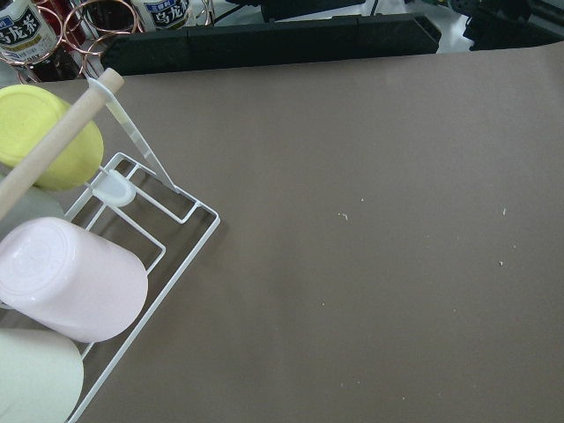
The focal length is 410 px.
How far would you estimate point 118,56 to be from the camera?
1.506 ft

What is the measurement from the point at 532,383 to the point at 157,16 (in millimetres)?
521

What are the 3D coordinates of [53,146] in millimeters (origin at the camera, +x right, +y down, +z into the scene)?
(-142, -42, 254)

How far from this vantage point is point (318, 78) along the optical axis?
0.48 metres

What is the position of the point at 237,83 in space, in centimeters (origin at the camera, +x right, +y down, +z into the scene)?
(-5.2, -15.2, 47.7)

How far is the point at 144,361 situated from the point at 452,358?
0.28 meters

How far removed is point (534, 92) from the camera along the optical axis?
473 millimetres

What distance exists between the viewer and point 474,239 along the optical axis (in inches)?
16.30

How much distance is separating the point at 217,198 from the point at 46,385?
0.23 metres

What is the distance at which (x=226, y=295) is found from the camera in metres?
0.40

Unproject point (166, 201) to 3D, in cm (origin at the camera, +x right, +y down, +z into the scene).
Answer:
(-12.0, -1.3, 42.7)

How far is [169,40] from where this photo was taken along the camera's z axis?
0.44 m

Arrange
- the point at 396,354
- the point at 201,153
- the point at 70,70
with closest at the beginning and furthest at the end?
the point at 396,354, the point at 201,153, the point at 70,70

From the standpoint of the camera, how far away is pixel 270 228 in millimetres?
417

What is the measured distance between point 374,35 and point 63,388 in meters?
0.45

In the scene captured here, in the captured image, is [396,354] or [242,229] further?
[242,229]

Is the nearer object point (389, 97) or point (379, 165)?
point (379, 165)

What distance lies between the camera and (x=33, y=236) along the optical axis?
0.812 feet

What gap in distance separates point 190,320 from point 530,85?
1.513ft

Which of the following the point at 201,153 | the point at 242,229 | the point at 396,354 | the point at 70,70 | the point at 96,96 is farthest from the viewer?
the point at 70,70

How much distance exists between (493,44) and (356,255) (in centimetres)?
38.4

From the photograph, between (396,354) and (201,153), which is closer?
(396,354)

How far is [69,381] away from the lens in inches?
10.93
